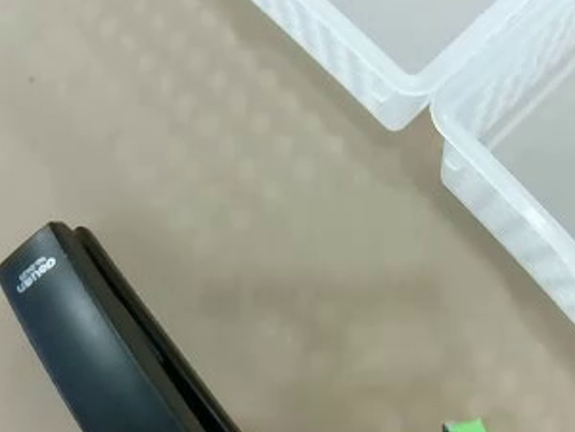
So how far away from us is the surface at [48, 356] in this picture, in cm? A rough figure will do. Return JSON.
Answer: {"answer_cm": 20}
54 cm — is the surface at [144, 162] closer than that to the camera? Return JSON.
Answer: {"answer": true}
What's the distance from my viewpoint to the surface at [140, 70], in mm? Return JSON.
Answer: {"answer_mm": 265}
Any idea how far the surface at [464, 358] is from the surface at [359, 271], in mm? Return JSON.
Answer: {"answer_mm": 49}
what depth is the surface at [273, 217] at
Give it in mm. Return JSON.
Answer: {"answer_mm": 251}
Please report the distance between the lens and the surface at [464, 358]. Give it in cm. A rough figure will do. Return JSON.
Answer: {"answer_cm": 24}
